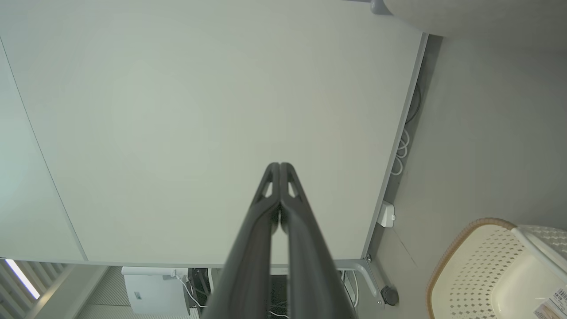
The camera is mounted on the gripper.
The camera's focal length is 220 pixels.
Euclidean distance the spot at pixel <383, 170> to the basket near <491, 270> = 40 centimeters
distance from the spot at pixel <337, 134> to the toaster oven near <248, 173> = not visible
